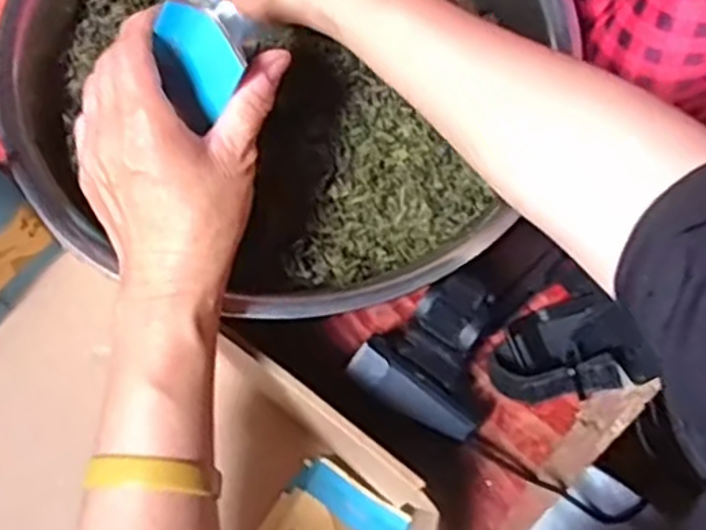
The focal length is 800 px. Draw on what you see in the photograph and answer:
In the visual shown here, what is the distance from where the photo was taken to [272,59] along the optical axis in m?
0.369

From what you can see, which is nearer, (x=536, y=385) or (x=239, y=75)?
(x=239, y=75)

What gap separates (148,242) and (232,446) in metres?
0.167

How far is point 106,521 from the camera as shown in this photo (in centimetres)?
33.2

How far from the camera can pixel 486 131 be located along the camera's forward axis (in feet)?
1.248

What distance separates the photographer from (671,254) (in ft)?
1.059

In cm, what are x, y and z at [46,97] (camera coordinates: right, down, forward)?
(-19.0, -10.3, 47.2)

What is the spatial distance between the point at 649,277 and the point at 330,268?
0.175 m

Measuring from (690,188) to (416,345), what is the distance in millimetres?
185

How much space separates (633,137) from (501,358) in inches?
7.10

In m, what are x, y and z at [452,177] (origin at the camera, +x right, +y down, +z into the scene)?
(0.054, -0.050, 0.451)

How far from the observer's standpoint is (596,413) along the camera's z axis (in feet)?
1.681

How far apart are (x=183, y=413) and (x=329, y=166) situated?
0.174 metres

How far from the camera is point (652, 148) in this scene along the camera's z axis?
343 mm

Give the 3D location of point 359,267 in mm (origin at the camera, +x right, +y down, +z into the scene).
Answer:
(2, -1, 449)

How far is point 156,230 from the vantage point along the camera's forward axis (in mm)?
358

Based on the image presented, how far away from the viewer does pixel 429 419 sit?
1.504ft

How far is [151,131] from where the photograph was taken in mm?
346

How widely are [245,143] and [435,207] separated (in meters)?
0.128
